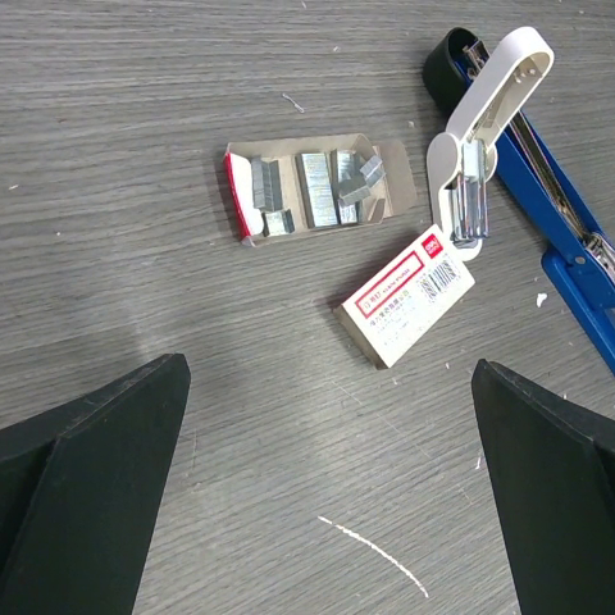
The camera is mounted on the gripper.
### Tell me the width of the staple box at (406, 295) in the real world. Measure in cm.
3.7 cm

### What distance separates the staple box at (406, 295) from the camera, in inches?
9.4 in

